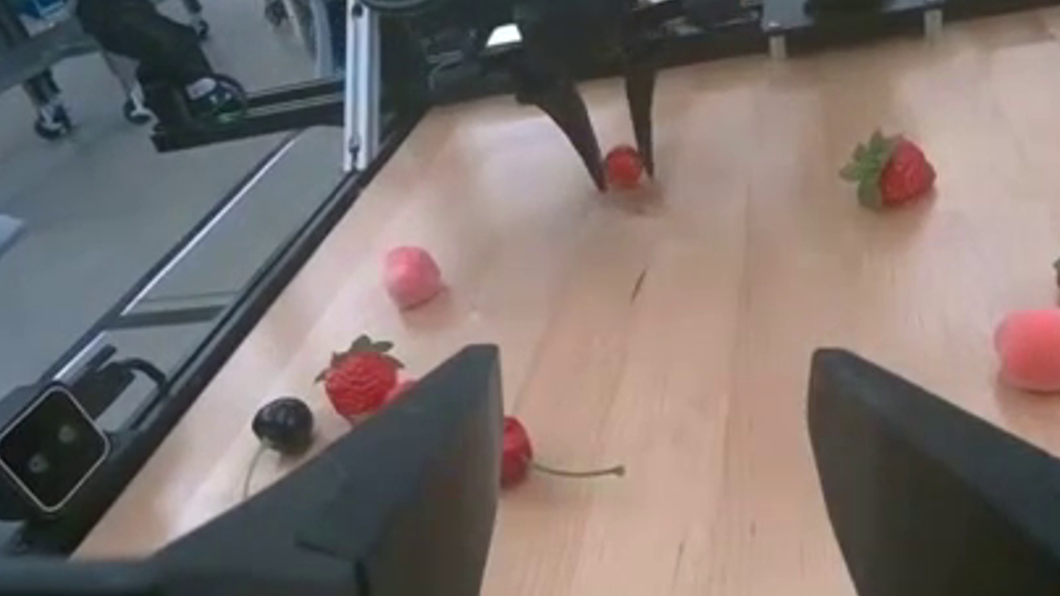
required jaw opening for the strawberry near (888, 166) - 0.037m
the strawberry near (888, 166) depth from viewpoint - 0.423m
